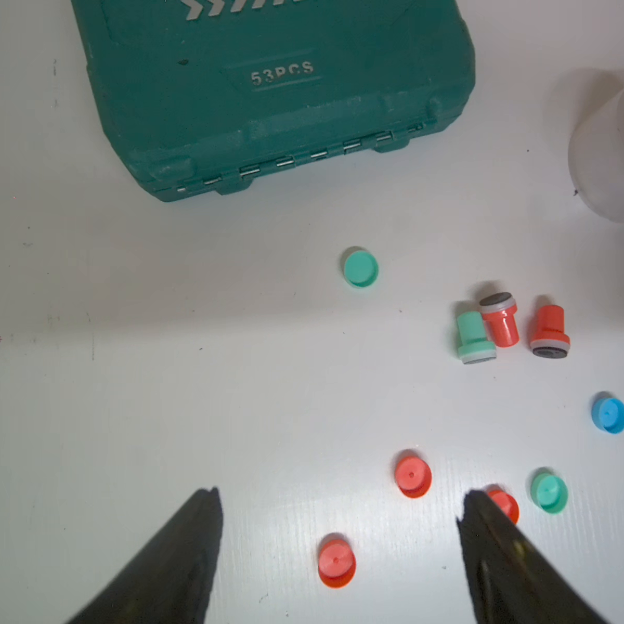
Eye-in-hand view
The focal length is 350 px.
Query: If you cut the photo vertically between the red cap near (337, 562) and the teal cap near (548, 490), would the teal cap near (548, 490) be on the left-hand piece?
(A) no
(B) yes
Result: A
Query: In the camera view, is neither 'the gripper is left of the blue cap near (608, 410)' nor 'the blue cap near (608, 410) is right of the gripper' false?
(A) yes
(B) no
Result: A
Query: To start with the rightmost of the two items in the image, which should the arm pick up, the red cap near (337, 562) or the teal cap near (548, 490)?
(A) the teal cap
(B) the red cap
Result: A
